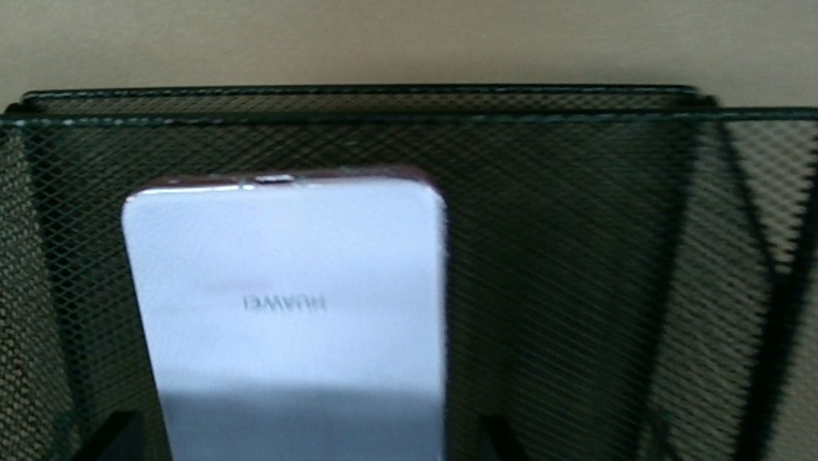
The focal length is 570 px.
**You're looking through the wrist camera. How would you move to aim straight at the phone? Give it in cm.**
Left: 0.3 centimeters / up: 4.6 centimeters

